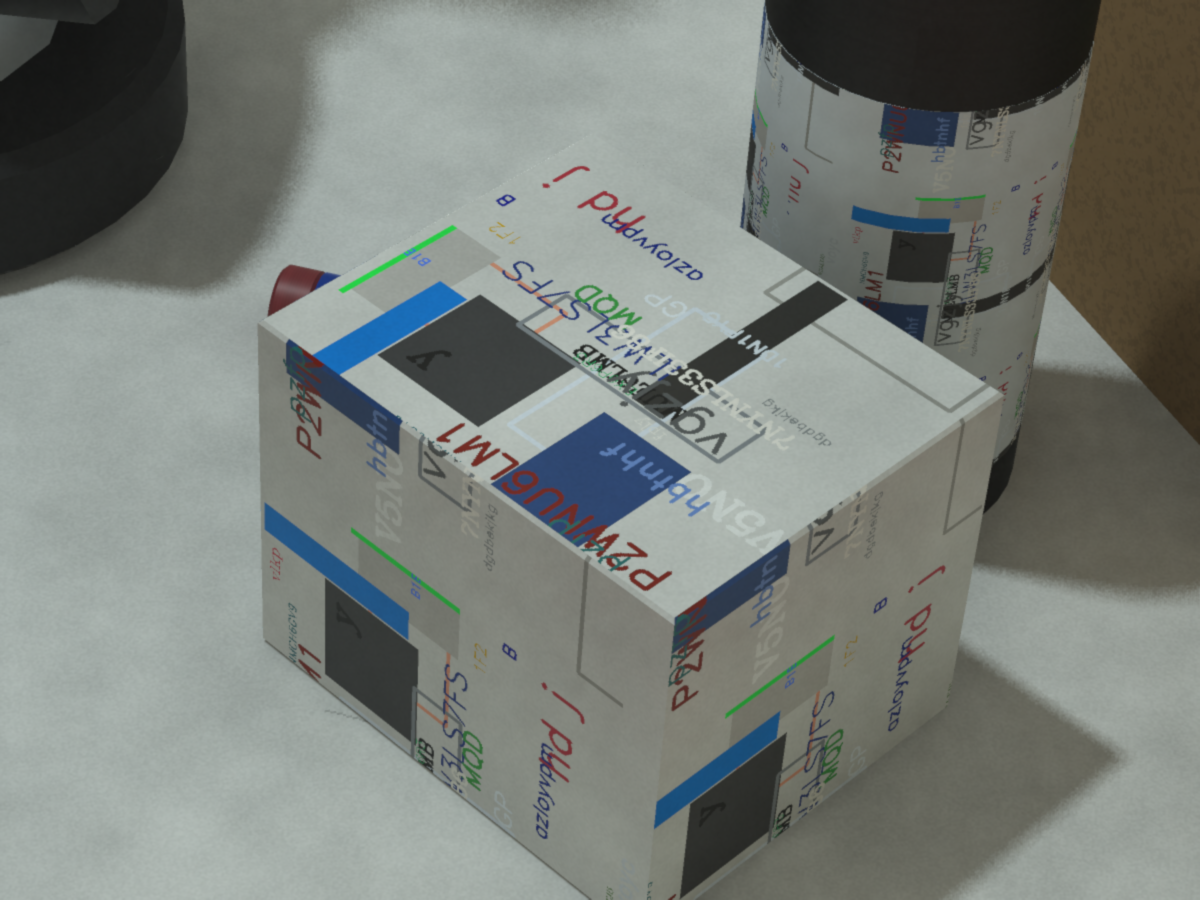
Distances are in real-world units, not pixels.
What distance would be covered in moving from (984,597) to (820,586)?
4.30 inches

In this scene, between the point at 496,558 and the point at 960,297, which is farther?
the point at 960,297

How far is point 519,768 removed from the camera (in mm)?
648

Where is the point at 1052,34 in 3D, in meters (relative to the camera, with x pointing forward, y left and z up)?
(0.650, -0.089, 0.082)

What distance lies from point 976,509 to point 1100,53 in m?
0.150

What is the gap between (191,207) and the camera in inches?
31.80

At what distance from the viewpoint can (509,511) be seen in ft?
1.995

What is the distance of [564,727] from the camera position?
629mm

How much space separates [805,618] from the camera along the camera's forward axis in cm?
62.4

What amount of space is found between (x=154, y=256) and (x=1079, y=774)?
0.259 m

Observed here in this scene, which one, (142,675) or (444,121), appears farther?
(444,121)

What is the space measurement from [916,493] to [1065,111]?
0.093 m

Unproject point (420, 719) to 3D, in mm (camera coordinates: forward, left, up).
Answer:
(667, 36, -54)

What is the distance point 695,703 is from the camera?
0.609 m

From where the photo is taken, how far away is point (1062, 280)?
2.624 ft

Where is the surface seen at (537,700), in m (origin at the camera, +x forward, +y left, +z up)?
(0.632, 0.012, -0.048)

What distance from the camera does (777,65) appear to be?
672 millimetres

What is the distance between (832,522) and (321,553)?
0.370ft

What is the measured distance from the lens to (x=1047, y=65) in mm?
655

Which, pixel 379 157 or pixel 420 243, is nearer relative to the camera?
pixel 420 243

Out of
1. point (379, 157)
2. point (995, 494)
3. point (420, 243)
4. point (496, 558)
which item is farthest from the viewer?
point (379, 157)

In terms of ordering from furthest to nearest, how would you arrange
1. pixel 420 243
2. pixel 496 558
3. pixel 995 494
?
pixel 995 494 → pixel 420 243 → pixel 496 558

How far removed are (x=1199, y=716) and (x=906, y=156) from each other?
0.451ft
